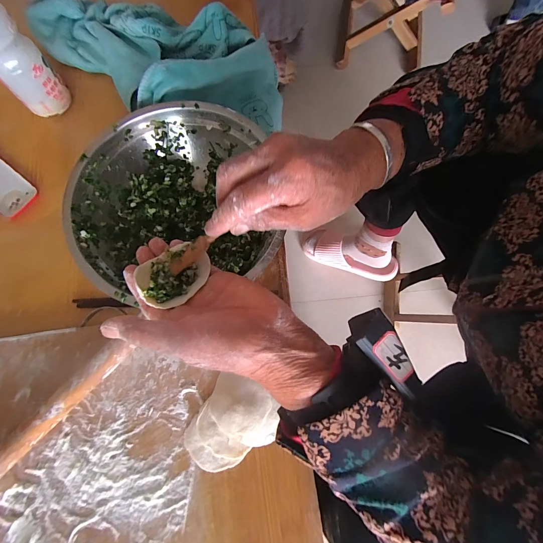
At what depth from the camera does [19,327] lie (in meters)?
0.340

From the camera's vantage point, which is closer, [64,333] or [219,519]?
[219,519]

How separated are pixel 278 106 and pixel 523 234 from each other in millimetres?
332

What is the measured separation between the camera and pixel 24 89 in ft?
1.178

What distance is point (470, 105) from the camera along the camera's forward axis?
0.256m

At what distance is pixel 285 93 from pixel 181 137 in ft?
2.305

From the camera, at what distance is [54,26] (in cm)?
41.4

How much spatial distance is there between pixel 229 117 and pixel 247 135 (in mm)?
31

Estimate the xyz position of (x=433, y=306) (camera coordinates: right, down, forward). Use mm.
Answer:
(387, 83, 674)

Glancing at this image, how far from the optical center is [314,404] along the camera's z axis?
19.7 cm

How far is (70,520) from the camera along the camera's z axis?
0.281 metres

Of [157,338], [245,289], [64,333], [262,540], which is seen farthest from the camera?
[64,333]

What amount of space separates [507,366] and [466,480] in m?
0.091

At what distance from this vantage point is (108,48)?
0.392 m

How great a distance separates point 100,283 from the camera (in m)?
0.291

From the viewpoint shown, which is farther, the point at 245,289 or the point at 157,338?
the point at 245,289

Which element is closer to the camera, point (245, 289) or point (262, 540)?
point (245, 289)

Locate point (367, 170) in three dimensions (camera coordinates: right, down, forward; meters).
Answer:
(0.078, -0.082, 0.229)

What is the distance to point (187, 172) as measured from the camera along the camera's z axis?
1.242 ft

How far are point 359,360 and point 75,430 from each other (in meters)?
0.305

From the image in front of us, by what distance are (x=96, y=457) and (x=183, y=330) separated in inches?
8.78

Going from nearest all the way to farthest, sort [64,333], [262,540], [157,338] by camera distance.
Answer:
[157,338]
[262,540]
[64,333]

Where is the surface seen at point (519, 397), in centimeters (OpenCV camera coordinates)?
(18.3, 9.3, 20.9)
